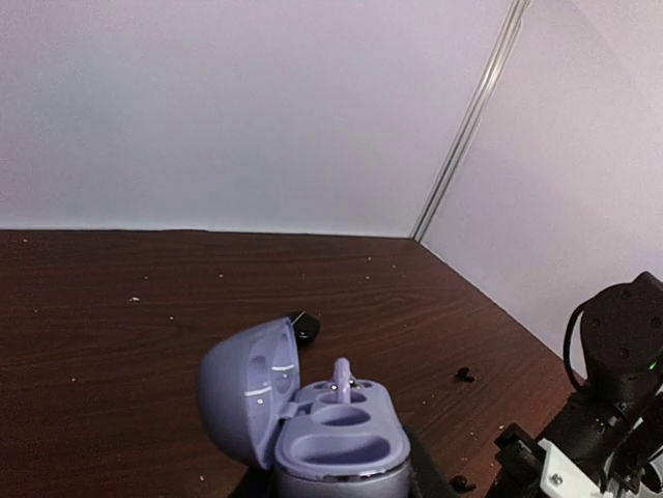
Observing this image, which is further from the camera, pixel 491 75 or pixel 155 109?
pixel 491 75

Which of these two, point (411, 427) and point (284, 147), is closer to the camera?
point (411, 427)

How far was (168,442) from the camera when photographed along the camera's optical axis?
24.5 cm

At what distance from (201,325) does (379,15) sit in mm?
627

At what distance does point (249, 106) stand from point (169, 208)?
22.0cm

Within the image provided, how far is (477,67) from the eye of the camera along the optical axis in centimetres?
78.9

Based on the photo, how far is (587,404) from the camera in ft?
0.628

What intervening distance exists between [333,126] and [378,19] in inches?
9.40

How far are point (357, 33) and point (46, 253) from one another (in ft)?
2.091

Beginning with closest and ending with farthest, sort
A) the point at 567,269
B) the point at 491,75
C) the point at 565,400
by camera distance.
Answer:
the point at 565,400
the point at 567,269
the point at 491,75

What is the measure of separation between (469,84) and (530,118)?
0.608 feet

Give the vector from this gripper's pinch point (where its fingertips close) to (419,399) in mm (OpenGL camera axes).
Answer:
(97, -124, -315)

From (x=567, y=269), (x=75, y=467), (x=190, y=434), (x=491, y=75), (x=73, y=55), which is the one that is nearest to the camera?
(x=75, y=467)

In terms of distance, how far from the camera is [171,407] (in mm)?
277

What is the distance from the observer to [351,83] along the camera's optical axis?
2.036 feet

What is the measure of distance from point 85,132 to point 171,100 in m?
0.142

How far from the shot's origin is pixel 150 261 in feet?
1.470

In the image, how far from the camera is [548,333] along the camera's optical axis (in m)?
0.716

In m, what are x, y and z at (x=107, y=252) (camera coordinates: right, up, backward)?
(-0.336, 0.009, -0.424)

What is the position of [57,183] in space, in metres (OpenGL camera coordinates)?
(-0.433, 0.116, -0.402)

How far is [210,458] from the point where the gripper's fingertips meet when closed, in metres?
0.226

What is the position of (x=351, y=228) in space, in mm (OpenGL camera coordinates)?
(26, 74, -851)

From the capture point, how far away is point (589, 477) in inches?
6.00

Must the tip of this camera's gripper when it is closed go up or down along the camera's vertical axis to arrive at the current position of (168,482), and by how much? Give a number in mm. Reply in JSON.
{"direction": "down", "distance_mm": 124}

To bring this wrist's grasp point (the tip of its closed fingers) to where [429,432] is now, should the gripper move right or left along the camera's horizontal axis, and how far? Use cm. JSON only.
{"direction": "right", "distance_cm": 10.2}

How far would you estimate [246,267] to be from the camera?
1.754 ft

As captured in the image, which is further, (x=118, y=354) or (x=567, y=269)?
(x=567, y=269)
